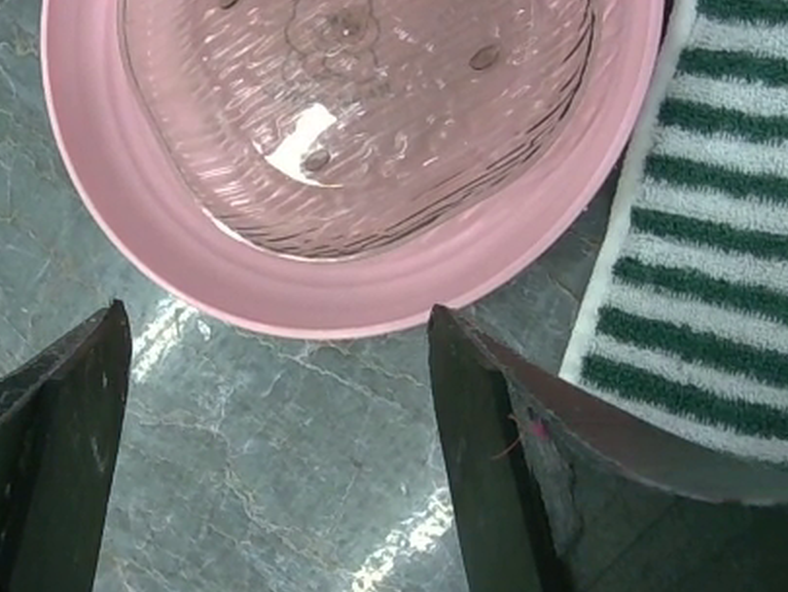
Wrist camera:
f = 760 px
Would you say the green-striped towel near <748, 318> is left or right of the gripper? right
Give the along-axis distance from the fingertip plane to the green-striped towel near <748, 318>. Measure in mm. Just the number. 34
